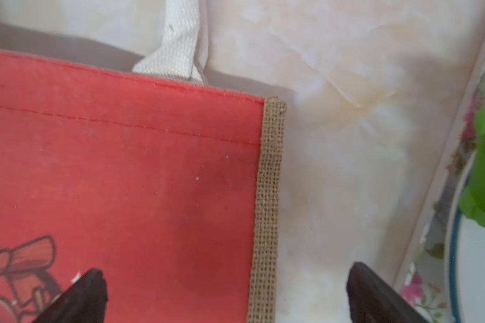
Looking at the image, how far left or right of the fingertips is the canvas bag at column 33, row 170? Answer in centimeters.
left by 9.0
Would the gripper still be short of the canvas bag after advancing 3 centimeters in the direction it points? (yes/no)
yes
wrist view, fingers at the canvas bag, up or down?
up
